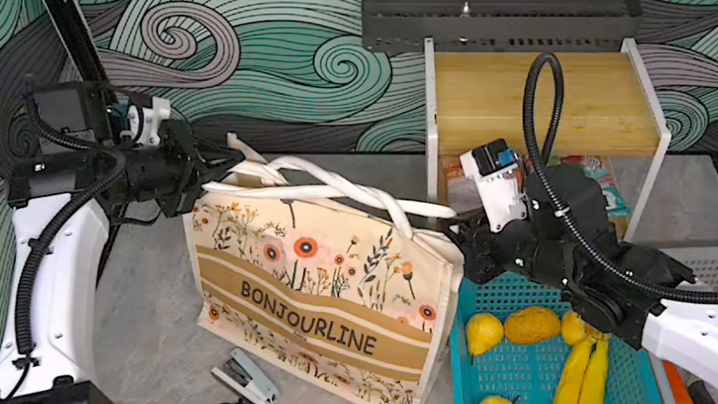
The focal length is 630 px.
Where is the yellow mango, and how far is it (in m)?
(524, 326), 0.941 m
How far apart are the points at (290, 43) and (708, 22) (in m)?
0.70
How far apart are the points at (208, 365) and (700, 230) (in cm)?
86.5
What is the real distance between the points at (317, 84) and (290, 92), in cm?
5.9
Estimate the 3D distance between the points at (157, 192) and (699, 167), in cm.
100.1
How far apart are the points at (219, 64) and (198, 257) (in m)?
0.42
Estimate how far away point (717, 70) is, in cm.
113.4
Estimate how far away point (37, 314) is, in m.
0.47
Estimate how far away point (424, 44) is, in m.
0.88
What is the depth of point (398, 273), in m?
0.77
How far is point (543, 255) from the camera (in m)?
0.63
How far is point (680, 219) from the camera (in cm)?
114.2
